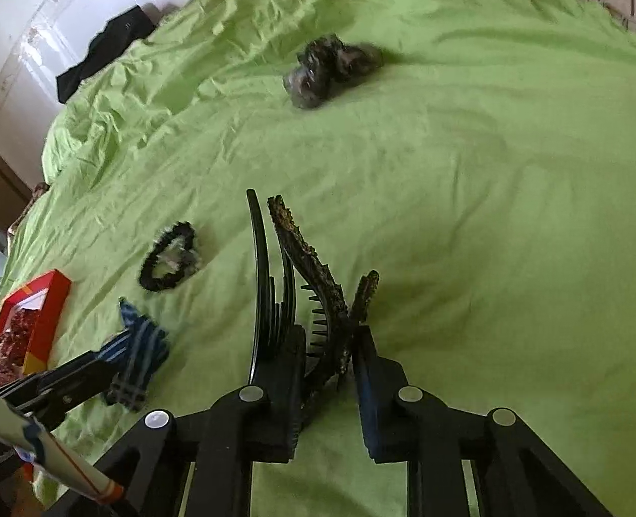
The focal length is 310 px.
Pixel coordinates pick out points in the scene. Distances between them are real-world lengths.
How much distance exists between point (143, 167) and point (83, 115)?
0.345 metres

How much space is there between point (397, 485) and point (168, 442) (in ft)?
0.290

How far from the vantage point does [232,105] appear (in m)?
0.367

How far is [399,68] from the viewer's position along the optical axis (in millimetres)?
268

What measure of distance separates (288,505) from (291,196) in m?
0.193

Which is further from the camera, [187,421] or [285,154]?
[285,154]

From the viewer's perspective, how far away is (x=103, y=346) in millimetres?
161

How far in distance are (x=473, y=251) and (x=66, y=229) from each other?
0.604 m

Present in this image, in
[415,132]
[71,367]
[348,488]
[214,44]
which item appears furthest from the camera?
[214,44]

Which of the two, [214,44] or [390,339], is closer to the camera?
[390,339]

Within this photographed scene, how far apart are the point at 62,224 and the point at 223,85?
1.316ft

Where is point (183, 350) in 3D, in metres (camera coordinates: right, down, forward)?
(-0.085, 0.058, 0.177)

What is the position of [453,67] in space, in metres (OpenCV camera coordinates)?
(0.127, -0.180, 0.231)

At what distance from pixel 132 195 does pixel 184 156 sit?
3.52 inches

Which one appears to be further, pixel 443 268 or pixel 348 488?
pixel 443 268

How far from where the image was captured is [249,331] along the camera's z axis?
0.166 m

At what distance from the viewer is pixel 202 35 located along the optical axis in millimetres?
355

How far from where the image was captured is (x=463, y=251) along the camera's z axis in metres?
0.141

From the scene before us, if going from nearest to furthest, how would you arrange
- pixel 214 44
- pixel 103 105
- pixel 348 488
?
1. pixel 348 488
2. pixel 214 44
3. pixel 103 105

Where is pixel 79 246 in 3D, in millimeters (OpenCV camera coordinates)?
(-344, -16, 350)

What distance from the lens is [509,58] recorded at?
19.8 cm

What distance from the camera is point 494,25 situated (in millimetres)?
201

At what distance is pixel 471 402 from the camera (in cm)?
10.3
